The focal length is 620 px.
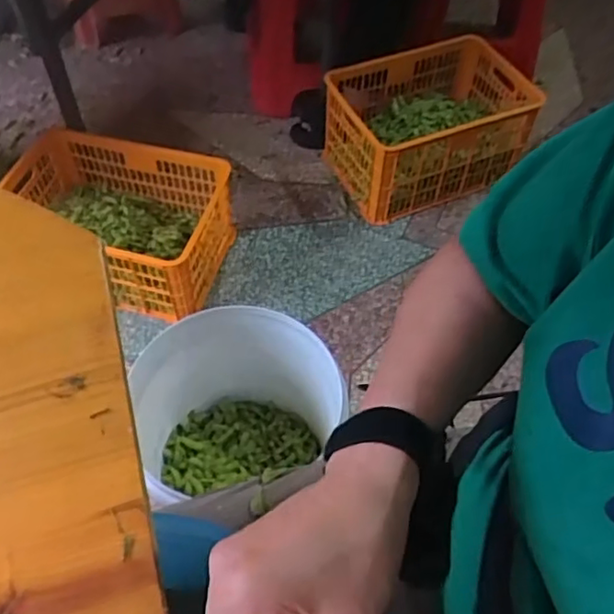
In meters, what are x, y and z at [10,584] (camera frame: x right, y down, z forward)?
(-0.158, 0.147, 0.331)

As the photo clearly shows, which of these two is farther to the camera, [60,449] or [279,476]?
[279,476]

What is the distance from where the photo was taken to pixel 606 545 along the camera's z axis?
0.284 meters

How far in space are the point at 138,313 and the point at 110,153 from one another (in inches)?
15.28

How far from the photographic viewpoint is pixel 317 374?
0.935 meters

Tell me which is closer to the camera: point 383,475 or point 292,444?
point 383,475

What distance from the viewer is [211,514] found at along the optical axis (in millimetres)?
585

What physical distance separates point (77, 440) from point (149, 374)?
58.9cm

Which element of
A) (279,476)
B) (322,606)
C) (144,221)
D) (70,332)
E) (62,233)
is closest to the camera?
(322,606)

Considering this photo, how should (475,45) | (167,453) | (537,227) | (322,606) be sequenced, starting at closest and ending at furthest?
(322,606) < (537,227) < (167,453) < (475,45)

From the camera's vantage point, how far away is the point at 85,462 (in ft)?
1.218

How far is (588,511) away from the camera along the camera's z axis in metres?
0.291

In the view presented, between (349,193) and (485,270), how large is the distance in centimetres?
121.7

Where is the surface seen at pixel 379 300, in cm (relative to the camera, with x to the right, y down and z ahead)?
(16.1, -1.5, 138.9)

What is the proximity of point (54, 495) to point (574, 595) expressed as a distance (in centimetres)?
28.4

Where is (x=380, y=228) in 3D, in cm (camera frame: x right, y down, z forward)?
(17.6, -18.9, 149.8)

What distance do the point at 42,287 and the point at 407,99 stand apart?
1.354 metres

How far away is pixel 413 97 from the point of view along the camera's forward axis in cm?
161.0

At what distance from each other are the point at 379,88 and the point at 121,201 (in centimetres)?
68.2

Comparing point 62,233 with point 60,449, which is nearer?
point 60,449

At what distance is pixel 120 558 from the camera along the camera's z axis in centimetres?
33.9

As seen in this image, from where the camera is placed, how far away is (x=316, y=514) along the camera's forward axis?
285mm

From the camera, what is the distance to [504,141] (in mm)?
1476
